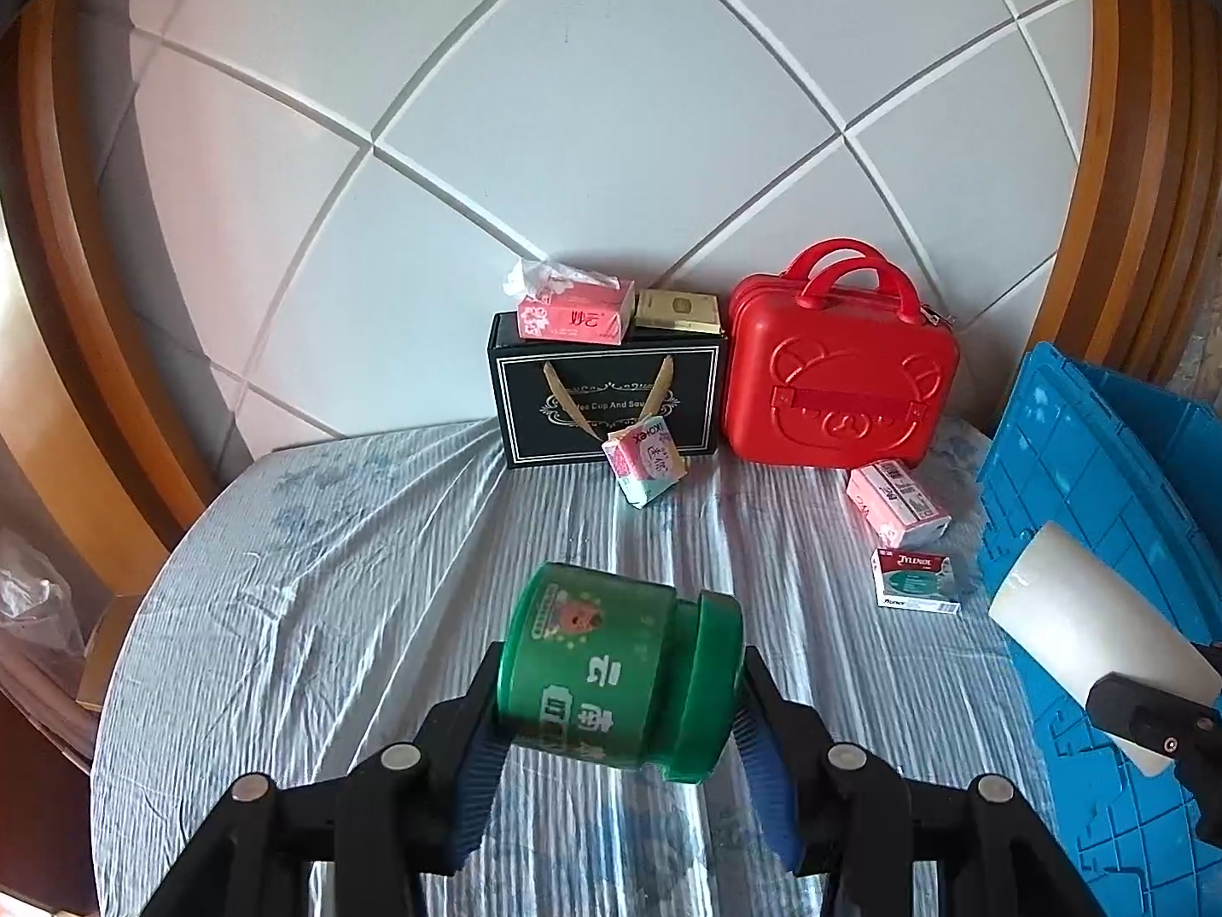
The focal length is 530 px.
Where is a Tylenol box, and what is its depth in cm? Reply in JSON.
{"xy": [915, 578], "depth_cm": 53.9}
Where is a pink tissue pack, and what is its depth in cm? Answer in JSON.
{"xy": [573, 313], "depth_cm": 53.3}
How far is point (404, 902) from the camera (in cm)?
4.8
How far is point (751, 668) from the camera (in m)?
0.105
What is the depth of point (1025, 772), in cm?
38.0
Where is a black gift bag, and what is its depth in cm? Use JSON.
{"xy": [603, 399], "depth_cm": 62.9}
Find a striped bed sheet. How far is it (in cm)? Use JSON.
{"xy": [347, 595], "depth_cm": 55.4}
